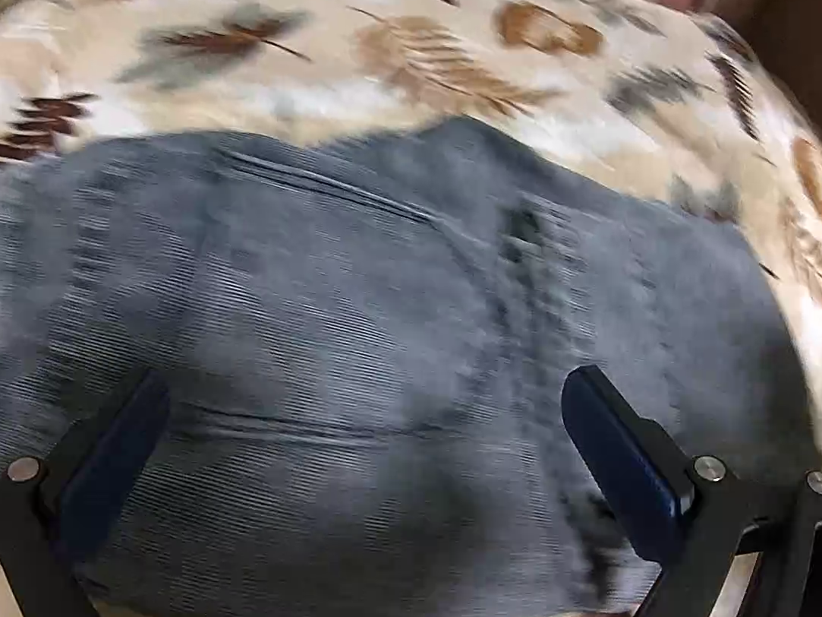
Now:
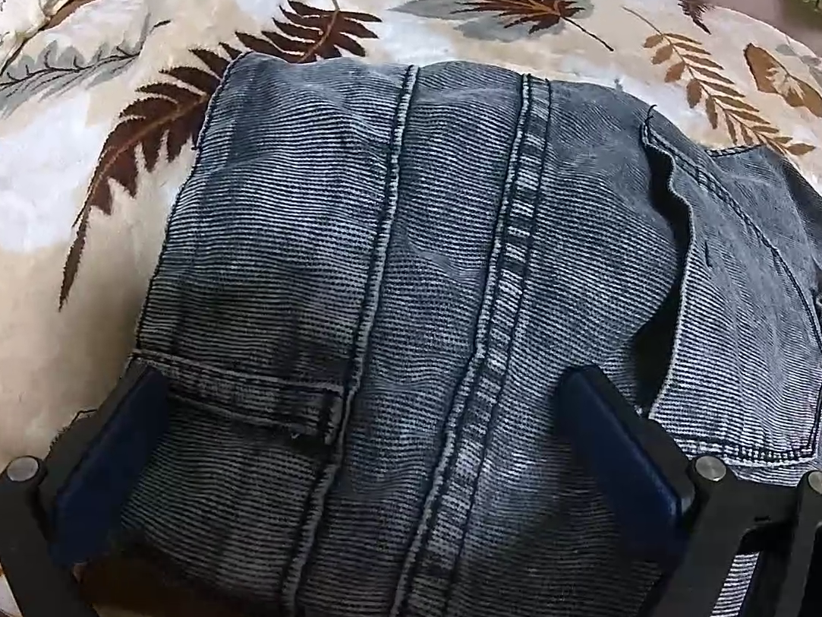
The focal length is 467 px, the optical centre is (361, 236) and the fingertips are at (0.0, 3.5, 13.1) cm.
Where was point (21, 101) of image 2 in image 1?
out of view
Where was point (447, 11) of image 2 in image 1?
[157, 69]
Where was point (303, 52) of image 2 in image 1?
[31, 145]
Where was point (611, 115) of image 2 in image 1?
[194, 155]
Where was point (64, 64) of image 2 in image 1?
out of view
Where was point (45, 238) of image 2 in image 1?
out of view
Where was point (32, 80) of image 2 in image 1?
out of view
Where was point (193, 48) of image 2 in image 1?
out of view
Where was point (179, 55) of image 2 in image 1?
out of view
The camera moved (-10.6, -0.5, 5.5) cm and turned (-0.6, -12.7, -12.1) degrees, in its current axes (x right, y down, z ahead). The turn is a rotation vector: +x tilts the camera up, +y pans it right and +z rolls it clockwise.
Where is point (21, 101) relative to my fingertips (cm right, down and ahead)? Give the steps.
Match in image 1: out of view, so can't triangulate
Depth by eye ≈ 18.6 cm
Right of the camera ≈ -17.5 cm
Down from the camera ≈ -6.9 cm
Offset = (right, down, depth) − fingertips = (-17.5, -6.9, 18.6) − (0.0, 3.5, 13.1) = (-17.5, -10.4, 5.5) cm
Between the fingers? no
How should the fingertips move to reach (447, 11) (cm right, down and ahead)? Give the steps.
Match in image 1: (157, 69)
Lens distortion: too large to triangulate
Depth by eye ≈ 26.3 cm
Right of the camera ≈ 5.3 cm
Down from the camera ≈ -13.9 cm
Offset = (right, down, depth) − fingertips = (5.3, -13.9, 26.3) − (0.0, 3.5, 13.1) = (5.3, -17.4, 13.2) cm
Between the fingers? no
